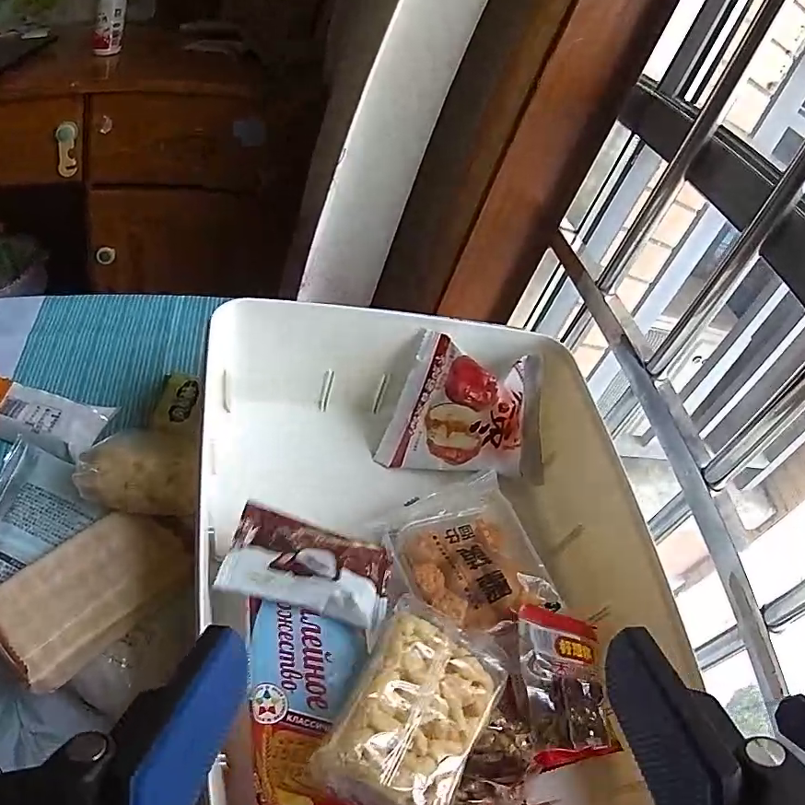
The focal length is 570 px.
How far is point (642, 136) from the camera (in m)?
0.460
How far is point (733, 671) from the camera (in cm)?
36.2
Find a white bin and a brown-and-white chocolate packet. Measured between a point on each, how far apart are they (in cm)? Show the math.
White bin: at (303, 384), depth ≈ 37.4 cm
Brown-and-white chocolate packet: at (283, 559), depth ≈ 26.7 cm
Difference in the image plane ≈ 10.5 cm
Depth difference = 37.4 - 26.7 = 10.7 cm
Distance = sqrt(difference in the image plane^2 + depth difference^2) = sqrt(10.5^2 + 10.7^2) = 15.0 cm
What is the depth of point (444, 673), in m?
0.249
